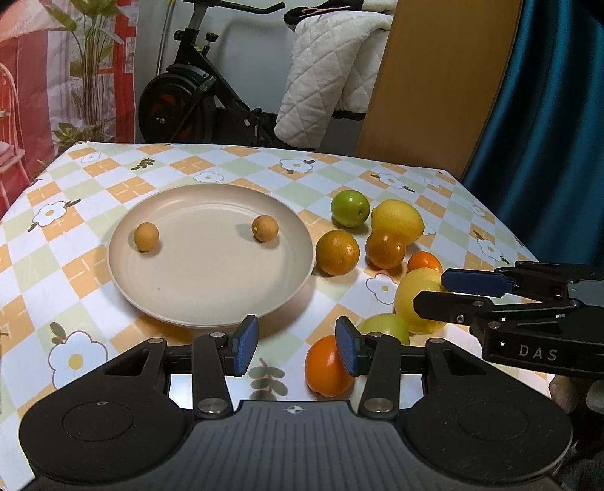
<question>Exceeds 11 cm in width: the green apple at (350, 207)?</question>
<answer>No.</answer>
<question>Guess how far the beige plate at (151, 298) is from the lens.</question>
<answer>21.3 cm.</answer>
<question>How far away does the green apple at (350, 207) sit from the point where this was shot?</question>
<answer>33.5 cm.</answer>
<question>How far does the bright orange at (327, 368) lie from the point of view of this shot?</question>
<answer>17.7 cm.</answer>
